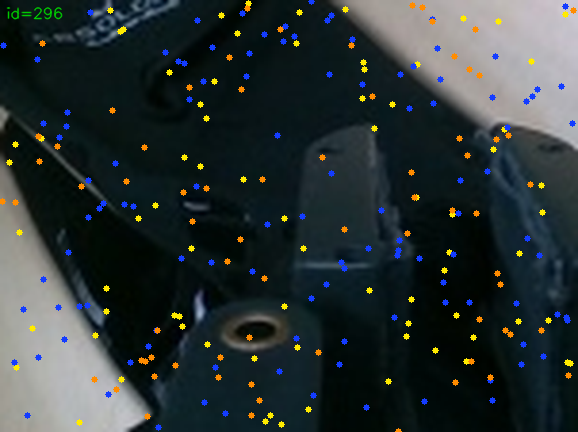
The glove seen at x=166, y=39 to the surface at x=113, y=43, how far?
Close to 13 mm.
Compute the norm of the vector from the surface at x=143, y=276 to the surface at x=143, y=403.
Best guess: 31 mm.
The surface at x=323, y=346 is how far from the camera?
69 mm.
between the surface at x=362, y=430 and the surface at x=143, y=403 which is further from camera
The surface at x=143, y=403 is further.
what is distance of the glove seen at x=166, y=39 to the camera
Roughly 214 mm from the viewpoint.
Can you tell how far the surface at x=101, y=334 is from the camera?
The camera is 214 mm from the surface at x=101, y=334.
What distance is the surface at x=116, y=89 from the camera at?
208 mm from the camera.
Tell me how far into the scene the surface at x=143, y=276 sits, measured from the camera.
Close to 205 mm.
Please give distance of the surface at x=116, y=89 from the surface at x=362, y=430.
Roughly 148 mm.
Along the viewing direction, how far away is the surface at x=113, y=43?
Its depth is about 213 mm.
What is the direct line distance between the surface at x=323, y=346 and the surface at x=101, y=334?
It comes to 154 mm.
